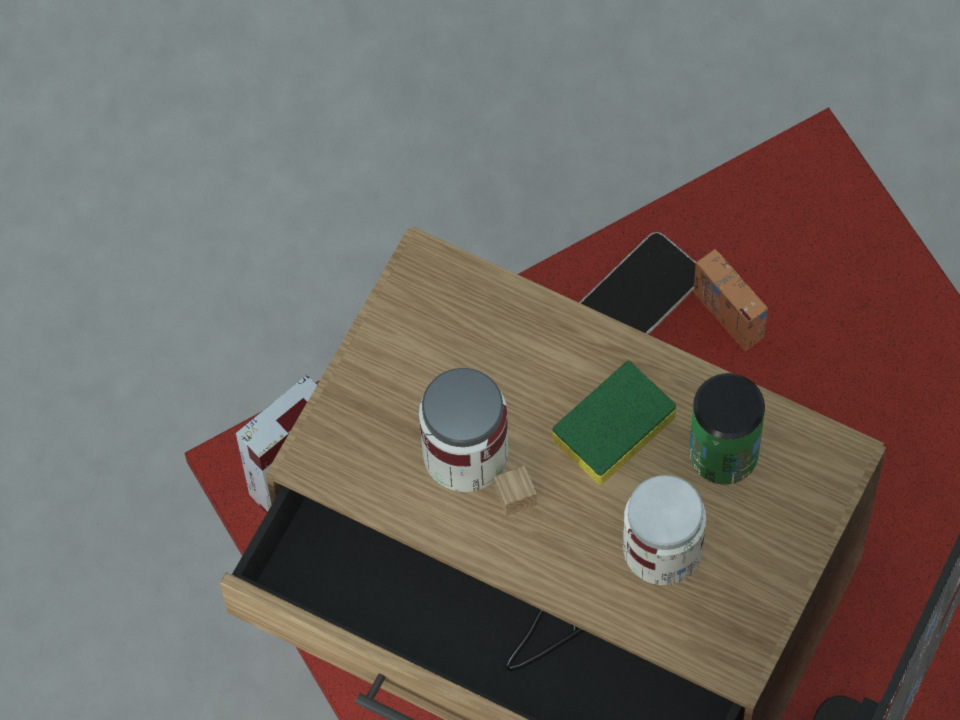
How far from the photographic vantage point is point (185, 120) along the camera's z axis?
4612 millimetres

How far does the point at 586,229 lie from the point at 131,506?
0.67 m

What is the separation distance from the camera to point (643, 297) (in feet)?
12.54

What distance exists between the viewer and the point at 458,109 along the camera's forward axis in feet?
15.12

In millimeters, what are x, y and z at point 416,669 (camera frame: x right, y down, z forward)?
(-59, 288, 3362)

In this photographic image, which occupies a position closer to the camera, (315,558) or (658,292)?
(315,558)

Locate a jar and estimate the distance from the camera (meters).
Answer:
(464, 430), 3.312 meters

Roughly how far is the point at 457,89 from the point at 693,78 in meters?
0.30

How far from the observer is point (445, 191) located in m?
4.56

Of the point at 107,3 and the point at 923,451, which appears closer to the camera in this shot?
the point at 923,451

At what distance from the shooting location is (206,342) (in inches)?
176.72

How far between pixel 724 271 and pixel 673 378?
1.052 ft

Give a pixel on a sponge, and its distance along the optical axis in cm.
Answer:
[614, 422], 341.2 cm

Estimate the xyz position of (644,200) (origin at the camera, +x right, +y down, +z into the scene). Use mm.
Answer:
(207, -201, 4553)

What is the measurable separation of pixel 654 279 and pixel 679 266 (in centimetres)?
3.1

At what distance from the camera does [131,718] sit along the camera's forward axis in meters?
4.30

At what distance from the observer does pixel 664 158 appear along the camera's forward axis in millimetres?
4576

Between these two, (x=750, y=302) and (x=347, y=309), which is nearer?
(x=750, y=302)

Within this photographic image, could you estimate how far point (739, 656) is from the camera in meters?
3.35
